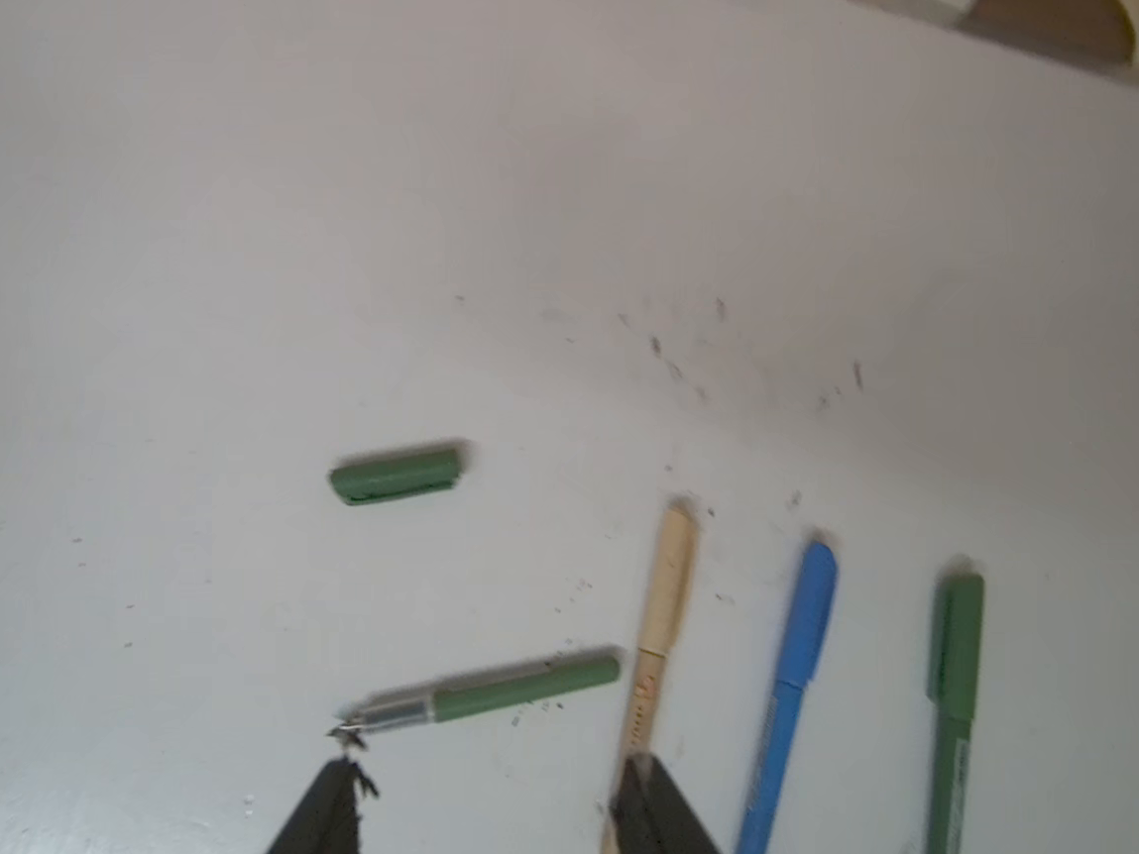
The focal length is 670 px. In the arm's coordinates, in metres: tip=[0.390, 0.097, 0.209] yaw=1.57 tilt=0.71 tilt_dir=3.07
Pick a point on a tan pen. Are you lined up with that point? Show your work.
Tan pen: pixel (667, 596)
Going straight down, the gripper lands at: (455, 660)
Offset right in the image ≈ 0.090 m
Offset up in the image ≈ 0.024 m
Image right, in the arm's axes = (cos(yaw), sin(yaw)) = (cos(1.57), sin(1.57)) = (0.001, 1.000)
Image up, in the arm's axes = (-sin(yaw), cos(yaw)) = (-1.000, 0.001)
Move = offset right × image right + offset up × image up = 0.090 × (0.001, 1.000) + 0.024 × (-1.000, 0.001) = (-0.024, 0.090) m
Target = tip + move = (0.390, 0.097) + (-0.024, 0.090) = (0.366, 0.187) m
Length of the move = √((-0.024)² + 0.090²) = 0.093 m
Lined up (within 0.02 m)? 0.093 ≥ 0.02, so no
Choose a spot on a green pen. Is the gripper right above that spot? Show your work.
Green pen: pixel (958, 596)
Going straight down, the gripper lands at: (455, 660)
Offset right in the image ≈ 0.218 m
Offset up in the image ≈ 0.023 m
Image right, in the arm's axes = (cos(yaw), sin(yaw)) = (cos(1.57), sin(1.57)) = (0.001, 1.000)
Image up, in the arm's axes = (-sin(yaw), cos(yaw)) = (-1.000, 0.001)
Move = offset right × image right + offset up × image up = 0.218 × (0.001, 1.000) + 0.023 × (-1.000, 0.001) = (-0.023, 0.218) m
Target = tip + move = (0.390, 0.097) + (-0.023, 0.218) = (0.367, 0.315) m
Length of the move = √((-0.023)² + 0.218²) = 0.219 m
Lined up (within 0.02 m)? 0.219 ≥ 0.02, so no
